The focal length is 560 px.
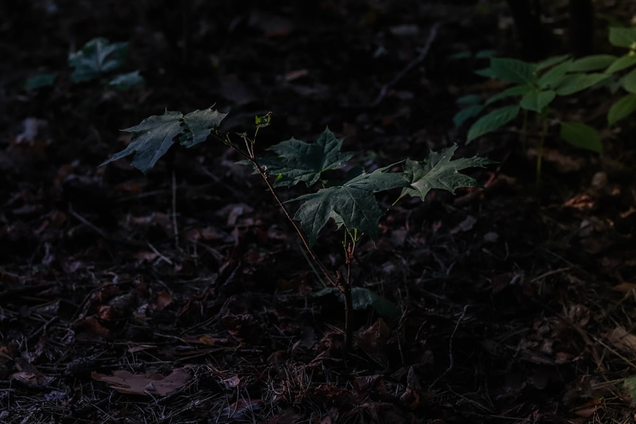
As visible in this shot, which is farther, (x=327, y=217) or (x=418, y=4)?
(x=418, y=4)

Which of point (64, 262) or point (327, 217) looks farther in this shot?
point (64, 262)

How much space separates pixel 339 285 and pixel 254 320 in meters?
0.39

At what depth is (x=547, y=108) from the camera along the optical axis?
2.48 m

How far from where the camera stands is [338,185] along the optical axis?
156cm

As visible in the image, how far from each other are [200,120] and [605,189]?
6.60 ft

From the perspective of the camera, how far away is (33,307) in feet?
7.00

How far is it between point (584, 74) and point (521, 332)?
117 cm

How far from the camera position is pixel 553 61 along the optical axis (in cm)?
253

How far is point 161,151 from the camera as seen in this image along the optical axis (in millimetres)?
1408

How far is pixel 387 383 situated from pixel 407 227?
2.96ft

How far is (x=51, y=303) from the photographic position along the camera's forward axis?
2.15 metres

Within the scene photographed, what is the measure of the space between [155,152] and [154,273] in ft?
3.36

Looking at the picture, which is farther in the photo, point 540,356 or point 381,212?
point 540,356

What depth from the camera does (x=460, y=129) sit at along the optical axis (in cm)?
309

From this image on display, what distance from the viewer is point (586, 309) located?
207 cm

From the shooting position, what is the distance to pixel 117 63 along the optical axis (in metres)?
3.33

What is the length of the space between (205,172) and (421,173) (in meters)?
1.52

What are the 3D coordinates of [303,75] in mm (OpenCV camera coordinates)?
(-92, -878, 3635)

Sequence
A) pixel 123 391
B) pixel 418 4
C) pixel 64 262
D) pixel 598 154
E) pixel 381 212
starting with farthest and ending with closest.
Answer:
pixel 418 4
pixel 598 154
pixel 64 262
pixel 123 391
pixel 381 212

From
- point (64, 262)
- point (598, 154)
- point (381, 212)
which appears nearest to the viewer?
point (381, 212)

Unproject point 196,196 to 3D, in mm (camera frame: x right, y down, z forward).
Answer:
(-599, -75, 2783)

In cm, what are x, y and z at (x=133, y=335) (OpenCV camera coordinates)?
(-65, 44, 199)
